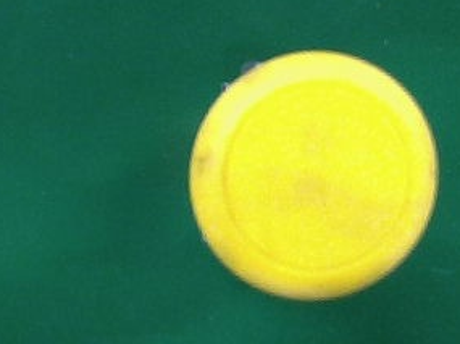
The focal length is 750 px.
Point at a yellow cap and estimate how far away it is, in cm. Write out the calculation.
Pixel: (313, 172)
Opposite edges: (189, 175), (438, 175)
Size in the image = 438 - 189 = 249 px
True size: about 5.2 cm
Depth = focal length * true size / size in the image = 750 * 5.2 / 249 = 15.7 cm
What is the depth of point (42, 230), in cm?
18.8
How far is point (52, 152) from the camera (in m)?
0.186
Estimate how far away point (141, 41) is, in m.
0.182
